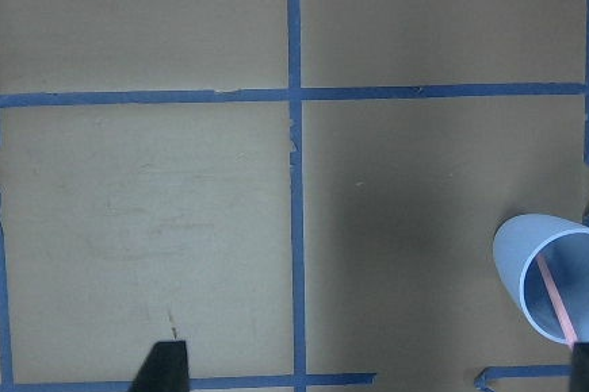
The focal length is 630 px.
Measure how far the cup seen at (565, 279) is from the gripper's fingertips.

384 mm.

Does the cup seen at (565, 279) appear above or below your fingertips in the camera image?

Above.

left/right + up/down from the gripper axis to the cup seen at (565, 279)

Right 177 mm / down 95 mm.

